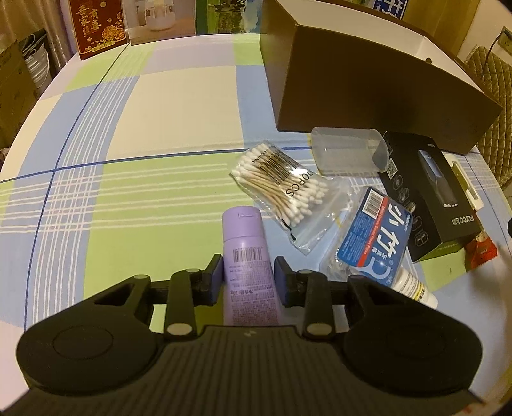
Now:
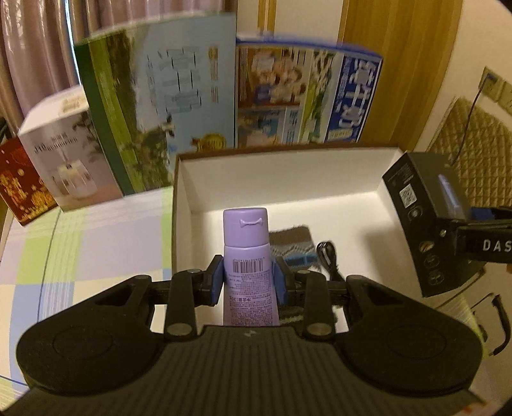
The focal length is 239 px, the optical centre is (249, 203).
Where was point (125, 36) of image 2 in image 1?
out of view
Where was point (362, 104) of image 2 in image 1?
[396, 12]
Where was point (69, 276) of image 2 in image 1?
[134, 73]
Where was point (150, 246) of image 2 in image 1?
[223, 55]
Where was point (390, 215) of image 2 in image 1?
hidden
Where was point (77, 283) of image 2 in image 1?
[143, 75]
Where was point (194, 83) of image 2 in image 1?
out of view
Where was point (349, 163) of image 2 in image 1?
[388, 32]
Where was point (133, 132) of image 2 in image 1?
out of view
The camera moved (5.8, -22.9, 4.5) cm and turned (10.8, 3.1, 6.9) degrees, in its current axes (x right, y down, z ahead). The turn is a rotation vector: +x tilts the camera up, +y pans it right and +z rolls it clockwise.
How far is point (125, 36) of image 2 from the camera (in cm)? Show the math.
In image 1: out of view, so can't triangulate
Depth ≈ 19.6 cm
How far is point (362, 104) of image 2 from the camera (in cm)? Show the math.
In image 1: (396, 12)
Lens distortion: too large to triangulate
Depth ≈ 40.3 cm
